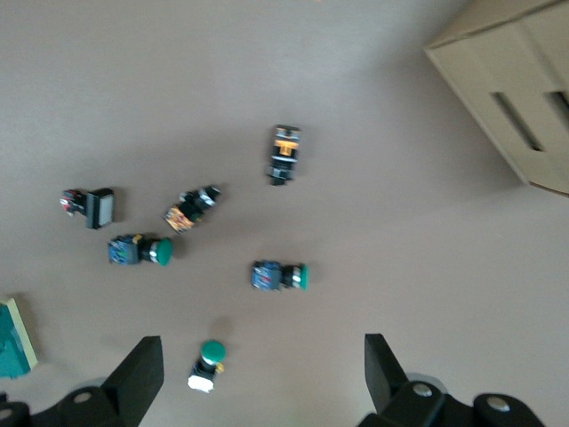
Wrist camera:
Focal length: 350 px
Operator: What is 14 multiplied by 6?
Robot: 14 multiplied by 6 is 84.
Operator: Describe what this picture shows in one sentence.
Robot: Several small dark parts, some with green caps, are scattered on a plain light surface, with a tan box at the upper right, part of a teal object at the left and black gripper jaws at the bottom.
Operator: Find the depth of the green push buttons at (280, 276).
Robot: 19 inches
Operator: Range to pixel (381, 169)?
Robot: 19 inches
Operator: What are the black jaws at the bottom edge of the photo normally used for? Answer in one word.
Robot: Gripping
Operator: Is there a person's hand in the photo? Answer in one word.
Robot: No
